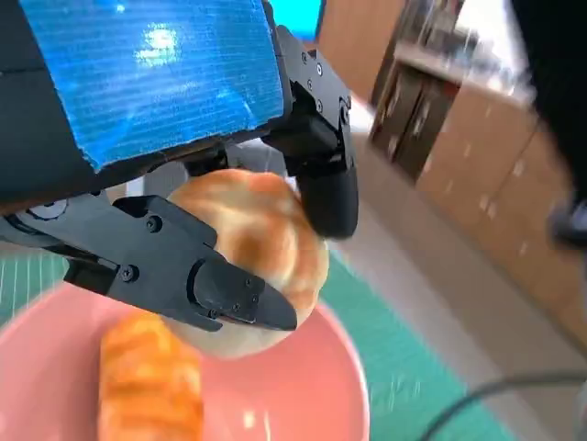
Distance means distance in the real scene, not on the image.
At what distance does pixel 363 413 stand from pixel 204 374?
0.129m

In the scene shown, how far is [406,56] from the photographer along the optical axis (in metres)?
2.652

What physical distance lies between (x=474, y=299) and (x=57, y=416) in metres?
1.833

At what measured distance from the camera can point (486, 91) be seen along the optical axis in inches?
78.92

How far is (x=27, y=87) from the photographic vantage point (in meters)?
0.048

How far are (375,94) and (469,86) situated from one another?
902 mm

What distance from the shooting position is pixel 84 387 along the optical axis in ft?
0.688

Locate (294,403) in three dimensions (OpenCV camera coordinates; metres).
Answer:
(0.002, 0.124, 0.246)

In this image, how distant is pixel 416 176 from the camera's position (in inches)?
103.43

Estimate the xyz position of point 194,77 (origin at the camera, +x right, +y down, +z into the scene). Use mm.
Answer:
(-17, -25, 62)

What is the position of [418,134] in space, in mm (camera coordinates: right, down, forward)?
(919, -641, 2608)

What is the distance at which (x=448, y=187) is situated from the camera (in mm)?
2232

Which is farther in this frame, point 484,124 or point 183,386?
point 484,124

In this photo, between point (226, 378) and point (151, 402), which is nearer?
point (151, 402)

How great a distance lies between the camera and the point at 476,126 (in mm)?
2052

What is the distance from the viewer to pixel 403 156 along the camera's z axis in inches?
108.80

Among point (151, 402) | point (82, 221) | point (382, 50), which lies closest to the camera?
point (82, 221)

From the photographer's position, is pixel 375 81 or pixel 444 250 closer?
pixel 444 250

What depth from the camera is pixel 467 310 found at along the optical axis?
1621 millimetres

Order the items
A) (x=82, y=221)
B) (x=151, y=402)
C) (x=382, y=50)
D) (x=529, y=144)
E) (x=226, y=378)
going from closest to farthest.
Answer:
(x=82, y=221)
(x=151, y=402)
(x=226, y=378)
(x=529, y=144)
(x=382, y=50)

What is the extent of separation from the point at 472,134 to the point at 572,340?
115.9cm

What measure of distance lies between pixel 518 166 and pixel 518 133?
0.167 metres

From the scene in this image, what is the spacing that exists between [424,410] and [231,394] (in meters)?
0.173
